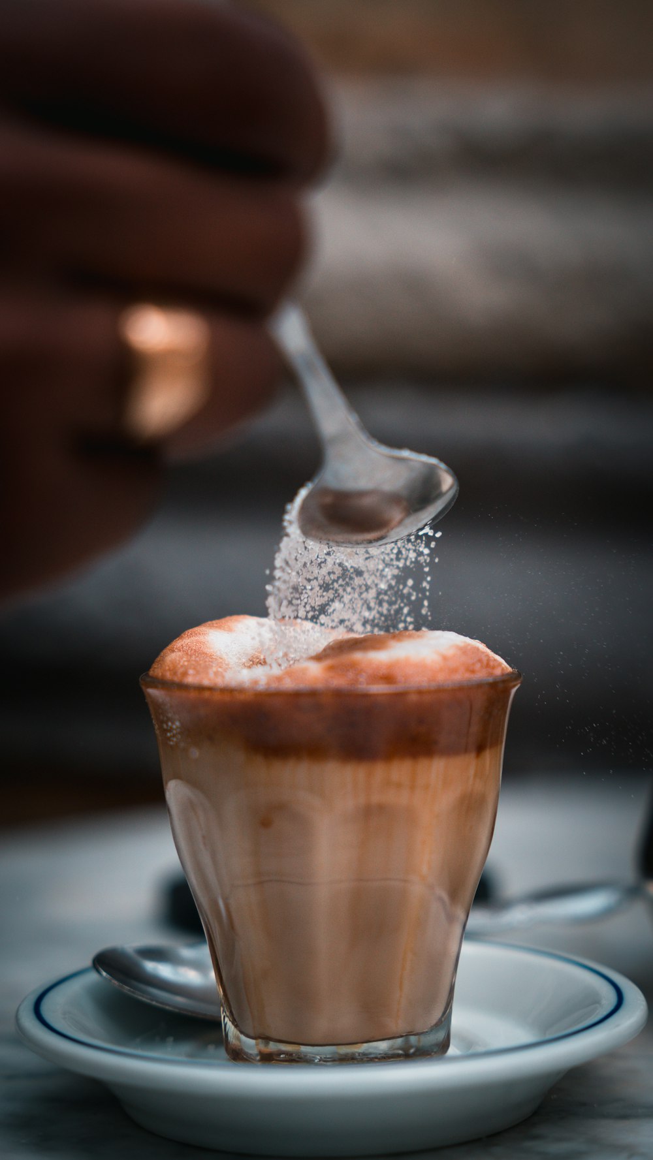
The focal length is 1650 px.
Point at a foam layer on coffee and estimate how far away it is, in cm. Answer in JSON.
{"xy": [320, 658], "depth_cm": 32.4}
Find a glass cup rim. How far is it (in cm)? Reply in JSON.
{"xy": [331, 689], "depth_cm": 30.9}
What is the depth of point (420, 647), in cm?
32.5
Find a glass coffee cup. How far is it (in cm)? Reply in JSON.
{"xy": [333, 855], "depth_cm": 31.7}
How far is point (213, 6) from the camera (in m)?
0.329
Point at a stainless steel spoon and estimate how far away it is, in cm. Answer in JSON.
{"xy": [356, 461], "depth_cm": 36.5}
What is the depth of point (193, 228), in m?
0.347
